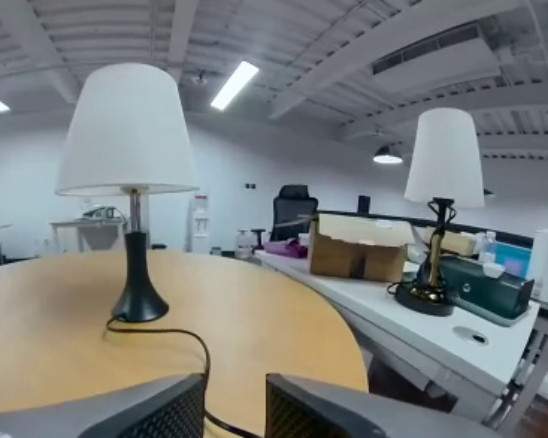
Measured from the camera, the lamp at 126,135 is 23 cm away.
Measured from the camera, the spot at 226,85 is 254 cm away.
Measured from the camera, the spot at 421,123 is 42 cm away.
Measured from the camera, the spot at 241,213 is 431 cm away.
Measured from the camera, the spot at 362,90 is 356 cm away.
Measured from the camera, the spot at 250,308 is 38 cm away.
